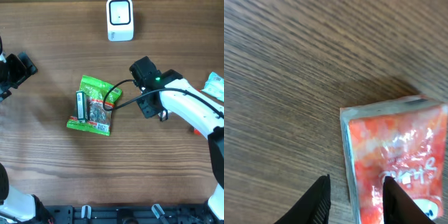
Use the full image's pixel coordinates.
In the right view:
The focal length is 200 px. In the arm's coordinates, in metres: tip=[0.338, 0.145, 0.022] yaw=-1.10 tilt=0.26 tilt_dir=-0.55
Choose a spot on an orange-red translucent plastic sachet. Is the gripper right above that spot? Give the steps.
Orange-red translucent plastic sachet: at (402, 156)
Spot straight below the gripper: (356, 185)
Offset right in the image ≈ 0.022 m
Offset up in the image ≈ 0.012 m
Image right, in the arm's axes = (cos(yaw), sin(yaw)) = (cos(-1.10), sin(-1.10)) = (0.454, -0.891)
Image up, in the arm's axes = (-sin(yaw), cos(yaw)) = (0.891, 0.454)
Move = offset right × image right + offset up × image up = 0.022 × (0.454, -0.891) + 0.012 × (0.891, 0.454) = (0.021, -0.014) m
New position = tip + move = (0.338, 0.145) + (0.021, -0.014) = (0.359, 0.131) m
Distance to move = √(0.021² + (-0.014)²) = 0.025 m
Lined up (within 0.02 m)? 0.025 ≥ 0.02, so no
